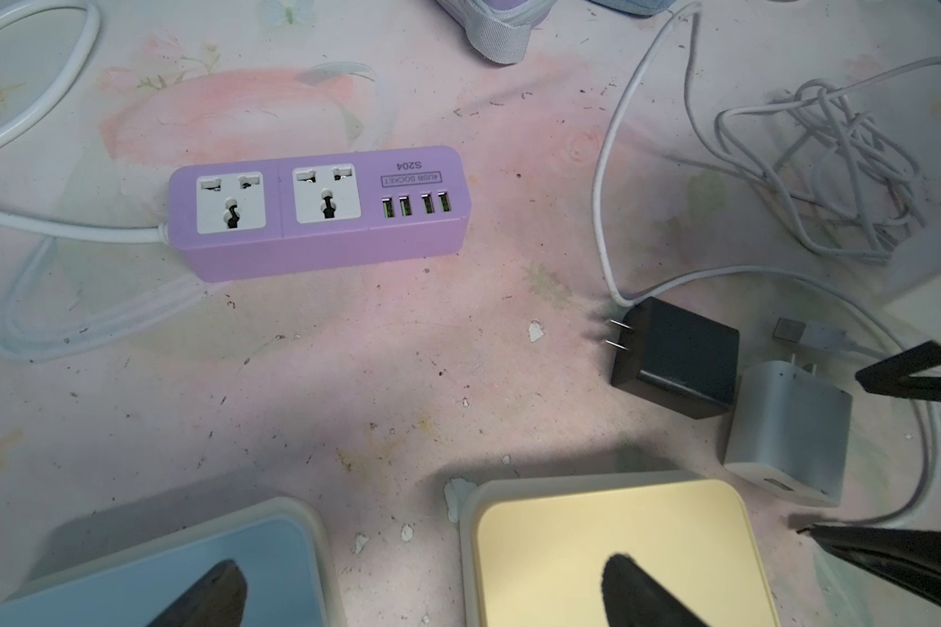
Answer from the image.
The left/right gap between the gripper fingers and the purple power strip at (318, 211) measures 5.4cm to the left.
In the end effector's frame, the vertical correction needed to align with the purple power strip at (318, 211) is 6.2cm up.
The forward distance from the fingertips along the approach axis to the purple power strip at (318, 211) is 14.1cm.
